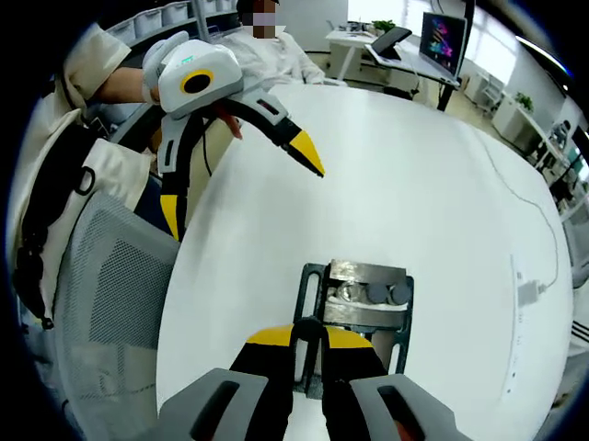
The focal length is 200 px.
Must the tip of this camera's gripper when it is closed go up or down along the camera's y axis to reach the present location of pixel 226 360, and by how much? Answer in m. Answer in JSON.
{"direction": "down", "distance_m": 0.087}

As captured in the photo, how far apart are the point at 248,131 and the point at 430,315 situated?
1.423 ft

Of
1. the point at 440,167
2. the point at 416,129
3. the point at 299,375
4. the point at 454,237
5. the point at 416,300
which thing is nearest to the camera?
the point at 299,375

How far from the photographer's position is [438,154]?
1.007 feet

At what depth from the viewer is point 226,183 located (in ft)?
0.932

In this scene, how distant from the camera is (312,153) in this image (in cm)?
17.1

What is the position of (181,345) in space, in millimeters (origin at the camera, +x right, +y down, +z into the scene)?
(-160, 145, 184)

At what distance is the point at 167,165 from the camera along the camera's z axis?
143mm

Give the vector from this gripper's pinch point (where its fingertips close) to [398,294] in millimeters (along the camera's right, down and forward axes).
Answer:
(76, -10, 22)

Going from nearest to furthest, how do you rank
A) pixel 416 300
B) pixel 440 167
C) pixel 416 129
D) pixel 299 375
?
pixel 299 375 → pixel 416 300 → pixel 440 167 → pixel 416 129

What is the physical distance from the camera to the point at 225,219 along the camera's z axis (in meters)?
0.257

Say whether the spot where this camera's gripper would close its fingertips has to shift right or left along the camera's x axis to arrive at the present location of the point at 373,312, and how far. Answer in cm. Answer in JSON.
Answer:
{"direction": "right", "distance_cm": 5.7}

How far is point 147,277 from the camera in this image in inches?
8.28

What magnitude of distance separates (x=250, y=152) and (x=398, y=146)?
0.895ft

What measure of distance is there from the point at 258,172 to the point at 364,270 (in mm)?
217

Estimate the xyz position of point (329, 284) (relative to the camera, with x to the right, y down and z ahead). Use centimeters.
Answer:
(2.3, 4.8, 18.0)

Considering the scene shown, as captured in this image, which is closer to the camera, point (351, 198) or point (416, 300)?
point (416, 300)

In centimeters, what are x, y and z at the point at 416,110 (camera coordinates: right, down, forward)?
(29.7, -33.0, 38.2)

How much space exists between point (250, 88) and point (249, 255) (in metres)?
0.191

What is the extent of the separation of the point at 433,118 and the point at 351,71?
2.786 meters

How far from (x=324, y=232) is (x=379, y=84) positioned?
298.3 cm

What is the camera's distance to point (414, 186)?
0.890 ft

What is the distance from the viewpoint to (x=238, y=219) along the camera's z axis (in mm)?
256

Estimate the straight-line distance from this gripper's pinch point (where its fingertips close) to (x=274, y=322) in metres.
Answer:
0.092

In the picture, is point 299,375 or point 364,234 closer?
point 299,375

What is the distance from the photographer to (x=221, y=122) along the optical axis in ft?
5.207
